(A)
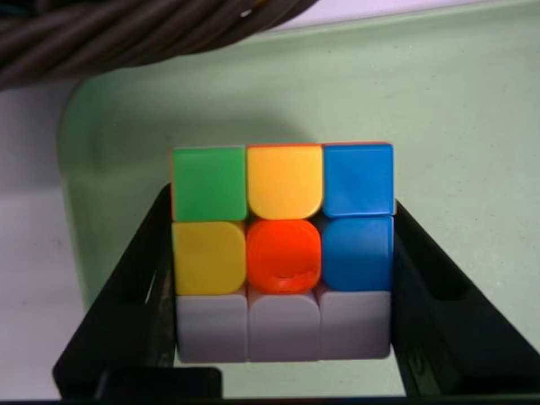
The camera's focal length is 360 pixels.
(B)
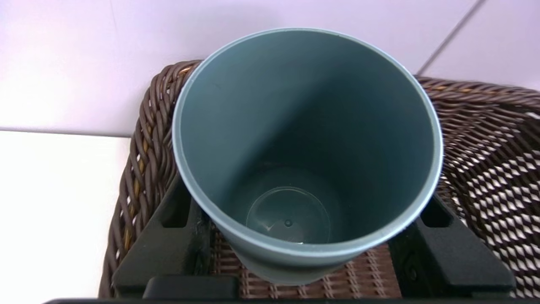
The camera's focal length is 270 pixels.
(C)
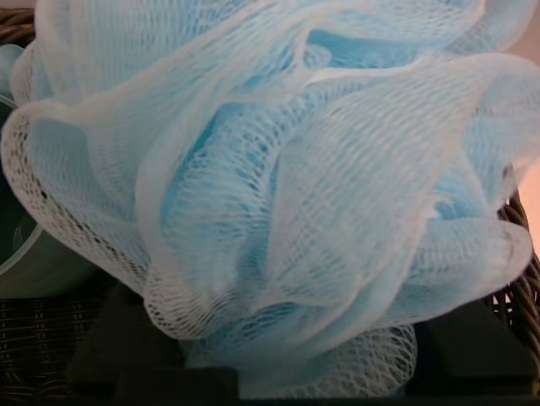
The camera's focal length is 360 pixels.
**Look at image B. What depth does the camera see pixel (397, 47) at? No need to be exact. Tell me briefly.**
18 cm.

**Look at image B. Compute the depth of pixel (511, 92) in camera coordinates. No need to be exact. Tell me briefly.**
It's roughly 20 cm from the lens.

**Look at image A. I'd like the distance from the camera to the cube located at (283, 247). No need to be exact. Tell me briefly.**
The camera is 9 cm from the cube located at (283, 247).

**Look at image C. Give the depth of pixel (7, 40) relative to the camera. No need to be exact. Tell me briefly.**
15 cm.

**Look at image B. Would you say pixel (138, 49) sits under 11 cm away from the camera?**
No

